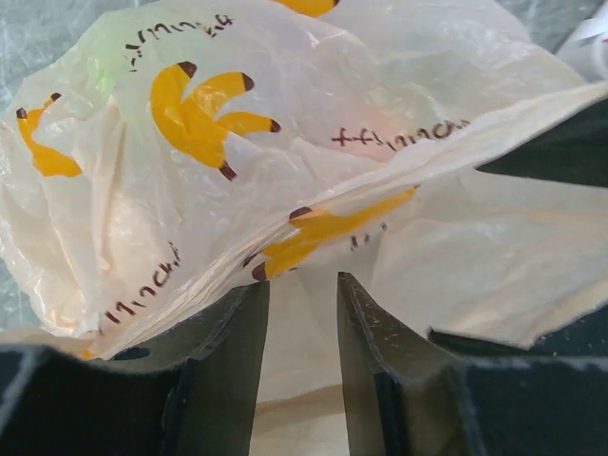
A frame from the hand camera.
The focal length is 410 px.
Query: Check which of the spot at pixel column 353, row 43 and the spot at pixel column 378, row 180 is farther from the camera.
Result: The spot at pixel column 353, row 43.
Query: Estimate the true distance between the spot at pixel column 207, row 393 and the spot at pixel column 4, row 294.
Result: Approx. 0.257 meters.
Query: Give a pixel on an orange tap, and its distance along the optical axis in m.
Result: Orange tap not visible.
